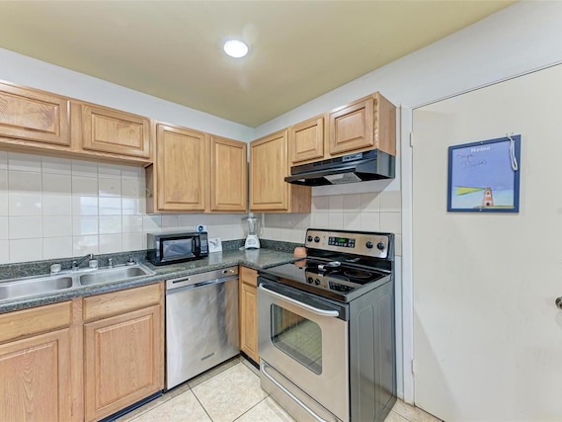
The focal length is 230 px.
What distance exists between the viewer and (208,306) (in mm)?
1942

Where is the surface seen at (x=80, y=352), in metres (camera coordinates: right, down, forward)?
(-1.21, 0.85, 1.38)

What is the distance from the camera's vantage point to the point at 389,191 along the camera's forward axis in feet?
5.90

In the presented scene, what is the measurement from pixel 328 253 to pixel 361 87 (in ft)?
4.74

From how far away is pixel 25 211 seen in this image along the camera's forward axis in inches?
64.6

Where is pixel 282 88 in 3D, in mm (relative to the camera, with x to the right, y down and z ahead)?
(15, -1111, 2114)

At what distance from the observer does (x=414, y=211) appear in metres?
1.67

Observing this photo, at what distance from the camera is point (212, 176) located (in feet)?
7.73

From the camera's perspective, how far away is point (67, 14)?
1.29 meters

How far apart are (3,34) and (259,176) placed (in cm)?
198

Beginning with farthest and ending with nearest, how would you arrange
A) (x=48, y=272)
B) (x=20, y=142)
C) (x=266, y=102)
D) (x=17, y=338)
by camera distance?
(x=266, y=102) → (x=48, y=272) → (x=20, y=142) → (x=17, y=338)

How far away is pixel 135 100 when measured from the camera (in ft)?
6.98

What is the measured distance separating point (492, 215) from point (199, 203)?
2.20 metres

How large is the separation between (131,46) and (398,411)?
3.08 metres

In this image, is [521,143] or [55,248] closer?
[521,143]

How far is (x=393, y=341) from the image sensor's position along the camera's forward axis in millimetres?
1708

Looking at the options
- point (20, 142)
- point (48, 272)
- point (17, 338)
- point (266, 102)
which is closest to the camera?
point (17, 338)

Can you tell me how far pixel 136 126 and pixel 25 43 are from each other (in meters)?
0.76

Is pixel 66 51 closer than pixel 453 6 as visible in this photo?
No

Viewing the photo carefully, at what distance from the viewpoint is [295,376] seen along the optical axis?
60.9 inches

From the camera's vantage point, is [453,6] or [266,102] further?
[266,102]

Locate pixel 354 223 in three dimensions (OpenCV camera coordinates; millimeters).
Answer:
(625, 110, 2017)

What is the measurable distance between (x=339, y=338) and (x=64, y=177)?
228cm
